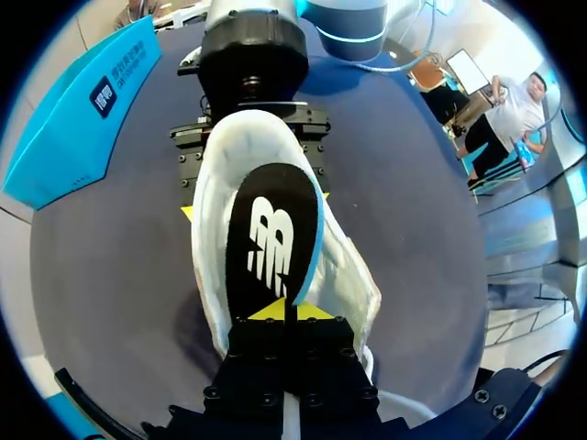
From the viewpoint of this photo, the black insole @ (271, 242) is 105 mm away.
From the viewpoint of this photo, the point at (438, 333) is 192 mm away.
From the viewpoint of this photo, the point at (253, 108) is 126 mm away.
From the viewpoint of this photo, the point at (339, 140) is 235 mm away.
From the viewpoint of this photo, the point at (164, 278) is 162 mm away.
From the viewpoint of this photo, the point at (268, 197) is 106 mm away.
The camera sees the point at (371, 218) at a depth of 214 mm.
